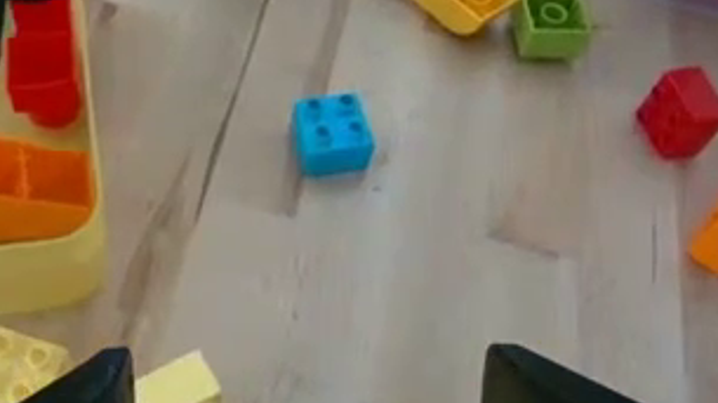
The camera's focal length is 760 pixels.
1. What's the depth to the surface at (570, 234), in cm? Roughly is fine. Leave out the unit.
38
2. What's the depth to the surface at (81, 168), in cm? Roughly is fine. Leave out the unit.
32
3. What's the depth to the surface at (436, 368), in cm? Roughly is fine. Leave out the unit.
33
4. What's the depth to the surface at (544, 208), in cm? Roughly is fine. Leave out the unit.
38
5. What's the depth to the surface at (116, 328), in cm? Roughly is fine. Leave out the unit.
31
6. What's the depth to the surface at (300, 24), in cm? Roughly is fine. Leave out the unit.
42
